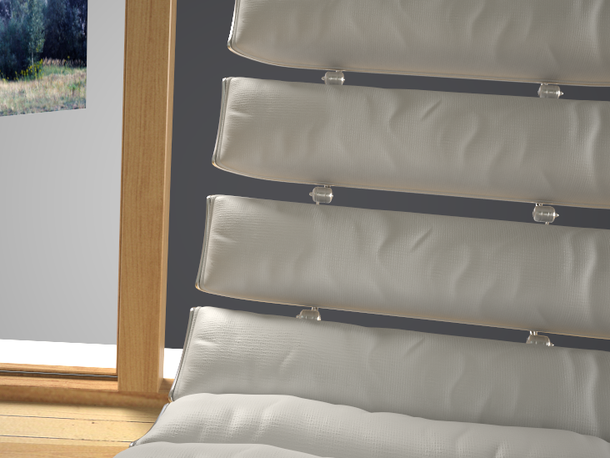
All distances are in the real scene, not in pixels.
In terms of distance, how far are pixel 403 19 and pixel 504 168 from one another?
22cm

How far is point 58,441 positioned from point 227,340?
646 millimetres

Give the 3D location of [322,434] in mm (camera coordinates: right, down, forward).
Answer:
(16, 198, 737)

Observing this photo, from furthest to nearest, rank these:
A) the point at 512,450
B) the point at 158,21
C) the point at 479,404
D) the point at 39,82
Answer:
the point at 39,82 → the point at 158,21 → the point at 479,404 → the point at 512,450

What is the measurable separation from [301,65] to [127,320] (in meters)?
0.69

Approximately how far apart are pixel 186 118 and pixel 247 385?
685mm

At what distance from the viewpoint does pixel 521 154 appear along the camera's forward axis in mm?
874

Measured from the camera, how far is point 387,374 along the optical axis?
0.83m

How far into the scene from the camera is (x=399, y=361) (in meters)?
0.83

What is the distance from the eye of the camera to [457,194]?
951 millimetres

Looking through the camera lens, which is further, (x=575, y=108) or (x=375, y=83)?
(x=375, y=83)

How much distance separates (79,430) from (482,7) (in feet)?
3.36

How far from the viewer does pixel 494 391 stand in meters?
0.81

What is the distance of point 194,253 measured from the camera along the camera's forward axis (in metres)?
1.44

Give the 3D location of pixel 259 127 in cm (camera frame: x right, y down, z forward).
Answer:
(-6, -13, 92)

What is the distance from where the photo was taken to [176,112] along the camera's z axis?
138 centimetres

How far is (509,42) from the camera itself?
0.90m

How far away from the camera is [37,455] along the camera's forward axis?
1.30 metres

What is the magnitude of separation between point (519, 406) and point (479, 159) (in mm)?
282

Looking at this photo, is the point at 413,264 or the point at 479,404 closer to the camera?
the point at 479,404

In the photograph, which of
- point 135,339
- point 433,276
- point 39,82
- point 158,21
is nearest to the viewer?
point 433,276

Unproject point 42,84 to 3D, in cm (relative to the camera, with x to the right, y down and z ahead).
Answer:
(-886, -487, 2453)

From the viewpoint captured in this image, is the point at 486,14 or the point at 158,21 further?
the point at 158,21
